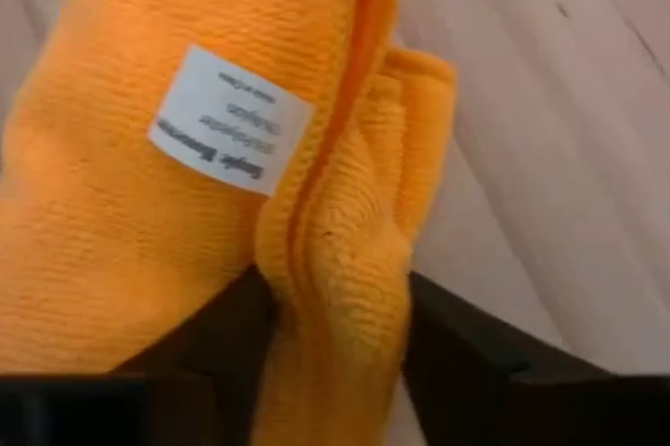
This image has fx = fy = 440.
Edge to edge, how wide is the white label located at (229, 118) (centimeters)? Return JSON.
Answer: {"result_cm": 2.7}
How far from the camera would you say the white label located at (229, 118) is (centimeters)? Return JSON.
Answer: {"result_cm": 8.7}
